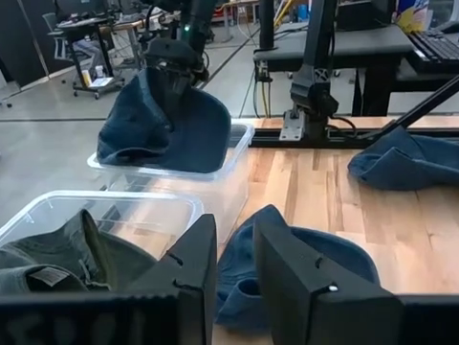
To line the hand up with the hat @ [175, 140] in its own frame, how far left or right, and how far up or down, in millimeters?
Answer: 66 to the left, then 63 down
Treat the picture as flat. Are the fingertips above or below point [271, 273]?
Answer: above
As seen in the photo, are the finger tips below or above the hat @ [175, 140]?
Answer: below
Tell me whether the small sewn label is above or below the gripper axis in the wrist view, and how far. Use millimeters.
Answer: 137 down
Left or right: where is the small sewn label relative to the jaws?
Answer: left
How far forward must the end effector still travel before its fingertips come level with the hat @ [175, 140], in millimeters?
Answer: 395
